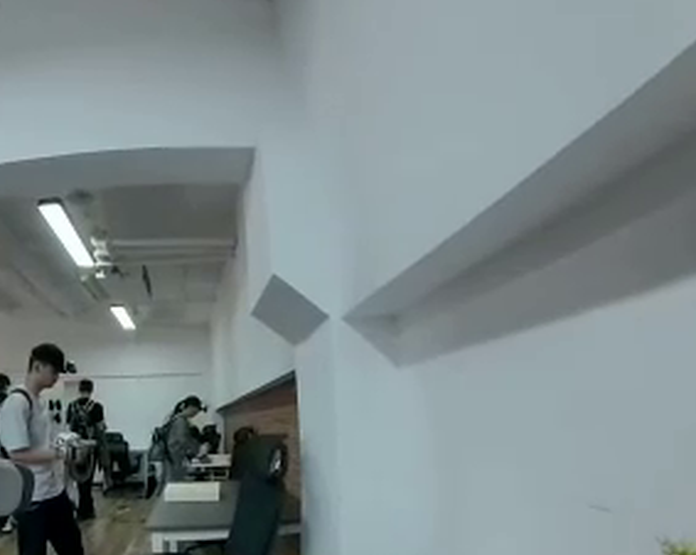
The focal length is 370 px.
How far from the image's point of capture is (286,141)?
1291 millimetres

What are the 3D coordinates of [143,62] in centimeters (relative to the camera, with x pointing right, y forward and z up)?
(-73.6, 134.4, 93.6)

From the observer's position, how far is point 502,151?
0.561 meters

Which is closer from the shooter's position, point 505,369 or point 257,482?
point 505,369

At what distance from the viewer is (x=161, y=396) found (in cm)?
452.8

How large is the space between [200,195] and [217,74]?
1.937 meters

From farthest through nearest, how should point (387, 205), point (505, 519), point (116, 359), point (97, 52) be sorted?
point (116, 359) > point (97, 52) > point (387, 205) > point (505, 519)

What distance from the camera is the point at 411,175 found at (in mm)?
782

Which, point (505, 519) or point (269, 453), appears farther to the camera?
point (269, 453)

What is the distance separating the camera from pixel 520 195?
0.569m

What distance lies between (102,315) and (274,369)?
3927mm

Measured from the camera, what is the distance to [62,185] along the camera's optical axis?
1.210 meters

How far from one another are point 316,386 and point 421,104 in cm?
82.7

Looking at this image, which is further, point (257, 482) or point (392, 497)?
point (257, 482)

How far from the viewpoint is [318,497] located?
1050 mm

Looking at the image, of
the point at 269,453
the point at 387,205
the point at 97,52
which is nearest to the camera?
the point at 387,205

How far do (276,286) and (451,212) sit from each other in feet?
1.992

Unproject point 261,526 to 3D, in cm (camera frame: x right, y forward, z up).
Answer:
(-22.1, 97.2, -77.2)

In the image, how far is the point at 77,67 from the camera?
4.041 ft

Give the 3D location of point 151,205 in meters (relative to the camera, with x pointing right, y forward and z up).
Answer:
(-1.716, 3.135, 0.747)

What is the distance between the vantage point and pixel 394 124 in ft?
2.730

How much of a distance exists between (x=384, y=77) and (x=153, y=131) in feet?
2.774

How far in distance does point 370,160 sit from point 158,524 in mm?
1601
